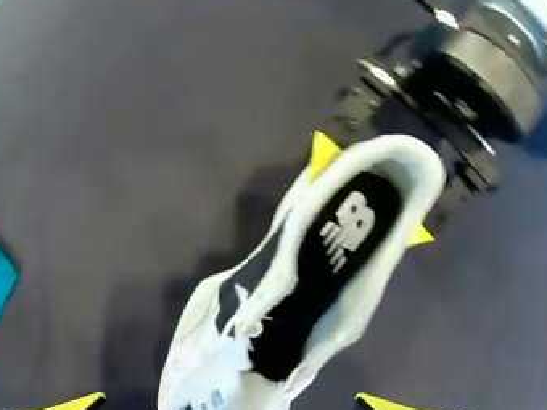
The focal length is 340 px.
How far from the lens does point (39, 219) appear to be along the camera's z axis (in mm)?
274

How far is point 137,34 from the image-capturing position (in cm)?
29.8

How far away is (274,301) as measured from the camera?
184 mm

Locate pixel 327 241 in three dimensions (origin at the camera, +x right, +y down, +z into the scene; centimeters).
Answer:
(4.1, 2.7, 25.5)

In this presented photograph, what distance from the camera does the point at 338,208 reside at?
10.09 inches

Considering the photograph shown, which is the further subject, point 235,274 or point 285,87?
point 285,87

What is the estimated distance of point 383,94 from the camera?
22.1cm

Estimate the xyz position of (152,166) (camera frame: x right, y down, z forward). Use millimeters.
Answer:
(-105, -37, 286)

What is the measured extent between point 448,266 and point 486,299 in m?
0.065

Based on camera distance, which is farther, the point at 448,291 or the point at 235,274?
the point at 448,291

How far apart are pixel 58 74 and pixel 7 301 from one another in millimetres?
246

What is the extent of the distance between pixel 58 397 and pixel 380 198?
36.1 centimetres

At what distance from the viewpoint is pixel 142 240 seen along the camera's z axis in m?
0.279

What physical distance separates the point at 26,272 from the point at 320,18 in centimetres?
38.9

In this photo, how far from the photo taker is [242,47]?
0.990 ft

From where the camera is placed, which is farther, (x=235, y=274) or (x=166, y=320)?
(x=166, y=320)

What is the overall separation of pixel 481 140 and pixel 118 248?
30.3 cm

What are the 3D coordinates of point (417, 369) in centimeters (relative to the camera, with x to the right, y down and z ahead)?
(14.6, 15.1, 28.4)

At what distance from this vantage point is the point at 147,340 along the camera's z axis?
0.888 feet

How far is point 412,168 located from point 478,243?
16.8 cm

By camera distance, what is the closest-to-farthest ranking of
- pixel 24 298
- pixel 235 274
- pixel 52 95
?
1. pixel 235 274
2. pixel 24 298
3. pixel 52 95

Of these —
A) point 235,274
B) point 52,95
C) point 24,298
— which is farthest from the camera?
point 52,95

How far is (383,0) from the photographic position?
0.319 m
